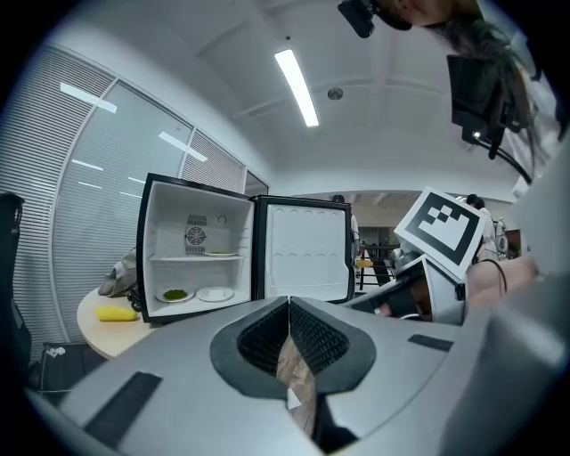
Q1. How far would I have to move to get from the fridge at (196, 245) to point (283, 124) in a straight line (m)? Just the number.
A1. 2.98

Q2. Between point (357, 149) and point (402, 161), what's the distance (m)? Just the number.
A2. 0.95

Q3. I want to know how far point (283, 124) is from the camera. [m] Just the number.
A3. 2.43

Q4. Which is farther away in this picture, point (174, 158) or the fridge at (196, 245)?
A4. point (174, 158)

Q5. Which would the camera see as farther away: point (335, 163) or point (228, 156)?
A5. point (335, 163)

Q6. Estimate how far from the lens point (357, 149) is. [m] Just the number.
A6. 2.39

